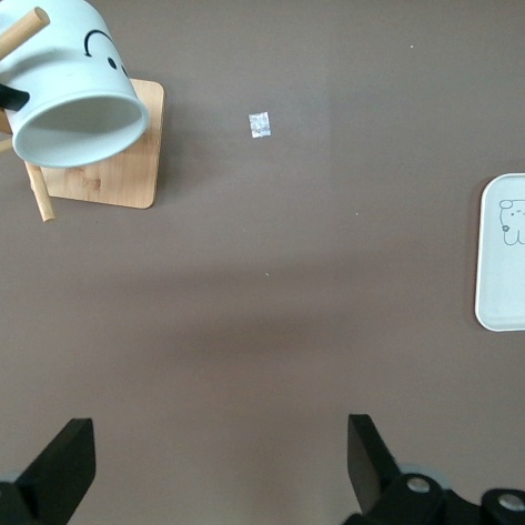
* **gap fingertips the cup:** 227 mm
